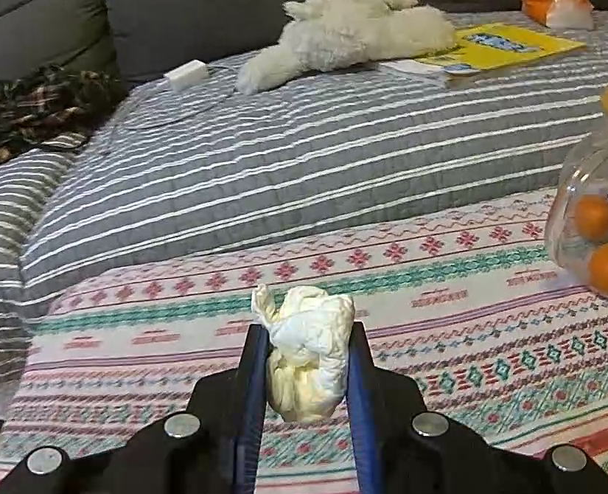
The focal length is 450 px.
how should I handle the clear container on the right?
keep it upright, grip gently
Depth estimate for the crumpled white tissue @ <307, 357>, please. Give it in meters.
0.104 m
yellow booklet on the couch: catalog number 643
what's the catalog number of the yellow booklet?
643
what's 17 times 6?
102
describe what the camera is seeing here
A black gripper holds a crumpled white wad above a patterned cloth, with a clear container of orange round items at the right and a grey striped couch cover behind holding a plush toy, a yellow booklet and a plaid cloth.
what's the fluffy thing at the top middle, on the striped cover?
a white stuffed animal
